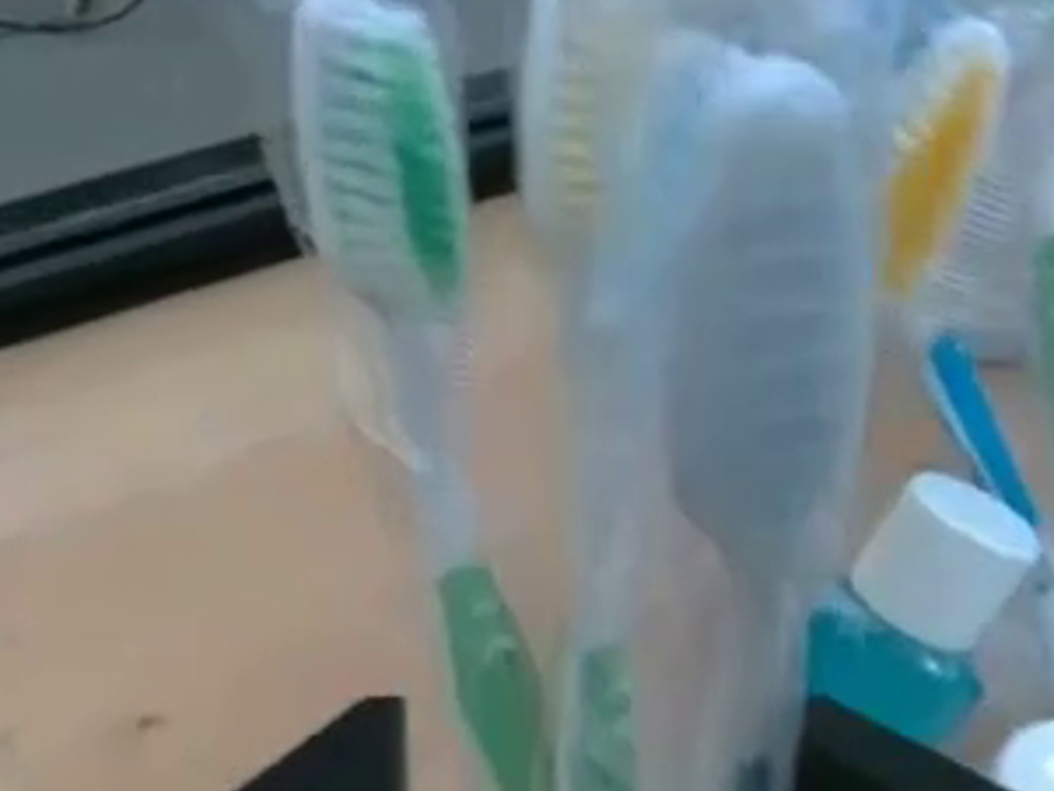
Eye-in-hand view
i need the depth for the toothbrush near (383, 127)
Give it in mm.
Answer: Approximately 105 mm.
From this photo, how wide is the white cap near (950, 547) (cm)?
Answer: Approximately 2.1 cm.
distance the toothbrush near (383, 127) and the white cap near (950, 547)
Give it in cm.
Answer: Approximately 11.4 cm.
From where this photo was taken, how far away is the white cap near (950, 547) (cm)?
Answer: Approximately 17.4 cm.
